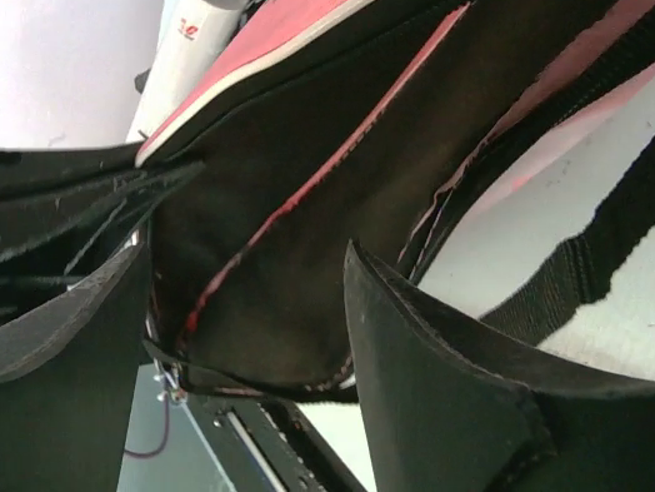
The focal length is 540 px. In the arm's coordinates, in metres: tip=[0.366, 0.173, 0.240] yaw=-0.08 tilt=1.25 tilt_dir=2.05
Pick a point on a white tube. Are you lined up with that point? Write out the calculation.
White tube: at (199, 29)
Going straight down, the gripper lands at: (636, 235)
Error right in the image ≈ -0.340 m
Error up in the image ≈ 0.192 m
Image right, in the arm's axes = (cos(yaw), sin(yaw)) = (cos(-0.08), sin(-0.08)) = (0.997, -0.080)
Image up, in the arm's axes = (-sin(yaw), cos(yaw)) = (0.080, 0.997)
Move = error right * image right + error up * image up = -0.340 * (0.997, -0.080) + 0.192 * (0.080, 0.997) = (-0.324, 0.219) m
Target = tip + move = (0.366, 0.173) + (-0.324, 0.219) = (0.042, 0.392) m
Distance to move = sqrt((-0.324)^2 + 0.219^2) = 0.391 m
Lined up (within 0.02 m)? 0.391 >= 0.02, so no
